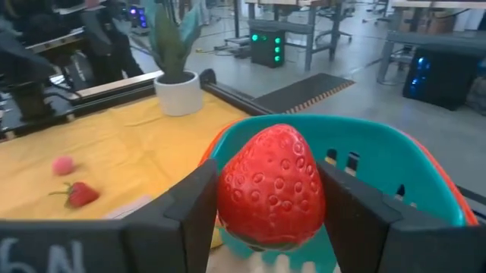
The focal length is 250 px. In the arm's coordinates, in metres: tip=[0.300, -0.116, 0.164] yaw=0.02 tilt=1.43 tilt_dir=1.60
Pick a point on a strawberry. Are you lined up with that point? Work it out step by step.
Strawberry: at (270, 190)
Where the gripper would land if lowered straight down: (265, 178)
Offset right in the picture ≈ 0.001 m
Offset up in the picture ≈ -0.019 m
Picture right, in the arm's axes = (cos(yaw), sin(yaw)) = (cos(0.02), sin(0.02)) = (1.000, 0.020)
Picture up, in the arm's axes = (-sin(yaw), cos(yaw)) = (-0.020, 1.000)
Move = offset right × picture right + offset up × picture up = 0.001 × (1.000, 0.020) + (-0.019) × (-0.020, 1.000) = (0.001, -0.019) m
Goal = tip + move = (0.300, -0.116) + (0.001, -0.019) = (0.301, -0.135) m
Distance to move = √(0.001² + (-0.019)²) = 0.019 m
Lined up (within 0.02 m)? 0.019 < 0.02, so yes
